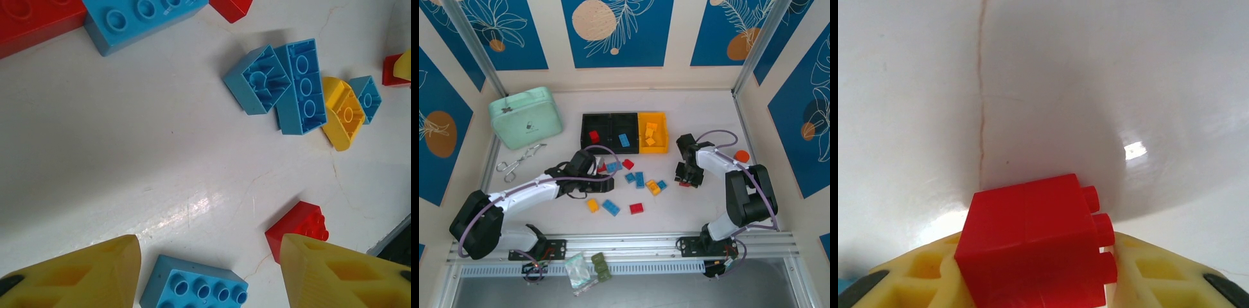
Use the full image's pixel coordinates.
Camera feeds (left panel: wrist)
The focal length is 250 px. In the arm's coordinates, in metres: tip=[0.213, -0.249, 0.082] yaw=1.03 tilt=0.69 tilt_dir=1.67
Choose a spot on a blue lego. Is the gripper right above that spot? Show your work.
Blue lego: pixel (192, 287)
Where the gripper would land: (148, 208)
Error right in the picture: about 0.019 m
Error up in the picture: about -0.047 m
Picture right, in the arm's axes = (cos(yaw), sin(yaw)) = (cos(1.03), sin(1.03)) = (0.515, 0.857)
Picture up, in the arm's axes = (-sin(yaw), cos(yaw)) = (-0.857, 0.515)
Move = error right * picture right + error up * picture up = 0.019 * (0.515, 0.857) + (-0.047) * (-0.857, 0.515) = (0.050, -0.008) m
Goal = tip + move = (0.213, -0.249) + (0.050, -0.008) = (0.263, -0.257) m
Distance to move = sqrt(0.050^2 + (-0.008)^2) = 0.051 m
Lined up (within 0.02 m)? 0.051 >= 0.02, so no
